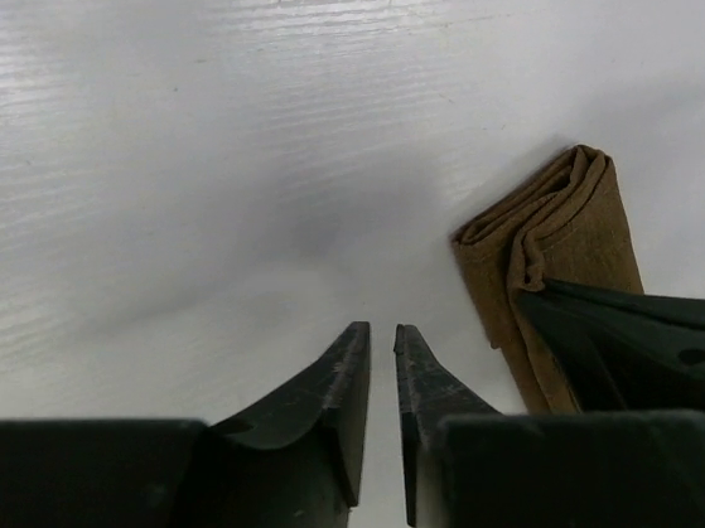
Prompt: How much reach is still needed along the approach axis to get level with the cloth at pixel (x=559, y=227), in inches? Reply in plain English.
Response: In the pointing direction, the distance still to close between the jaws and the cloth at pixel (x=559, y=227) is 2.9in.

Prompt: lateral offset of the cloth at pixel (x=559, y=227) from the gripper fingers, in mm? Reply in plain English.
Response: Lining my fingers up with the cloth at pixel (x=559, y=227) takes a sideways move of 76mm right.

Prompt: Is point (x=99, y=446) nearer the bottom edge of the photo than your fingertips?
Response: Yes.

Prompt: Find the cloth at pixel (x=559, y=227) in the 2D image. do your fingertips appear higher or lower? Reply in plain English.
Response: In the 2D image, the fingertips appear lower than the cloth at pixel (x=559, y=227).

